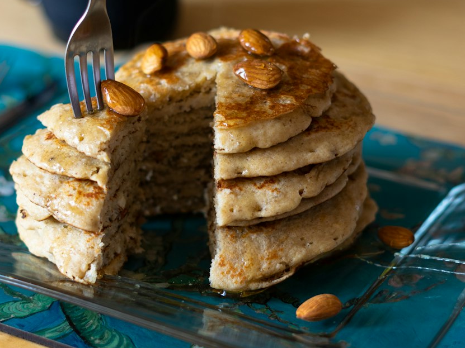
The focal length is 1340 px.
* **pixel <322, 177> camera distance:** 59.1 centimeters
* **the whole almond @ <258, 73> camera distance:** 60.9 centimeters
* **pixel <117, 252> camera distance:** 60.2 centimeters
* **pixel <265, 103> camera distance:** 59.6 centimeters
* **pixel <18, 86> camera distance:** 76.2 centimeters
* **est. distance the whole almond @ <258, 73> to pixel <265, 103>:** 1.9 centimeters
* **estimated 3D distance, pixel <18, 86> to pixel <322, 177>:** 23.5 centimeters
